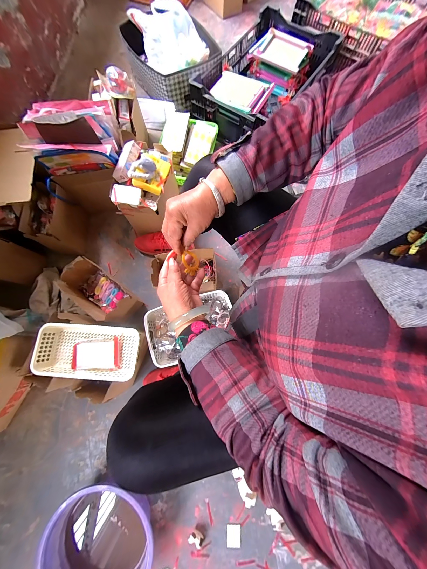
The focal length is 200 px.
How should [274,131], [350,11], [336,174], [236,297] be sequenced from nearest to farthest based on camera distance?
[336,174]
[274,131]
[236,297]
[350,11]

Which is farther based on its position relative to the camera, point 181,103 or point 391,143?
point 181,103

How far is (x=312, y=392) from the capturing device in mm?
169

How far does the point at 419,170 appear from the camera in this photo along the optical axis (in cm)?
11.2

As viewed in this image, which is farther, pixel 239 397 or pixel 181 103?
pixel 181 103

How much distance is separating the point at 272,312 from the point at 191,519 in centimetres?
82.4

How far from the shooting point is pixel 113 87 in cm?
72.6

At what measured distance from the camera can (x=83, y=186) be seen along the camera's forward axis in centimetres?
73.8

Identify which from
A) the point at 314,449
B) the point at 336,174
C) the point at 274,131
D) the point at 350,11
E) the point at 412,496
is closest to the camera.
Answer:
the point at 412,496

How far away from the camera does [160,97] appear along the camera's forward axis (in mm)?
943

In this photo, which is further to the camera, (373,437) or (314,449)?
(314,449)

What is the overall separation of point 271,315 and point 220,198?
0.192m

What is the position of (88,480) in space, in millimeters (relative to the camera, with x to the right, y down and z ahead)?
(-400, 624, 634)

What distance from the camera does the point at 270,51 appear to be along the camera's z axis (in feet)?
3.056

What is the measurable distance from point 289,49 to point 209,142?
0.620 metres

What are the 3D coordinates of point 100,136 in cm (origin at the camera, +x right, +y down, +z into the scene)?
(-36.1, -47.1, 63.4)

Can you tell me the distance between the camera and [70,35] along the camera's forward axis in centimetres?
123.1

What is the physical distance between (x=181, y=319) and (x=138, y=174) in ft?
1.706

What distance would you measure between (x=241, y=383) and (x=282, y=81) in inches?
52.91

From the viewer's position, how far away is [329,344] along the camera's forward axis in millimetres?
152

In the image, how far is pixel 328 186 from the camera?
0.726ft

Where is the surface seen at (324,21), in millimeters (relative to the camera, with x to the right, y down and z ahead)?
(497, -1182, 893)

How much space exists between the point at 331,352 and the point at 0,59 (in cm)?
160.2
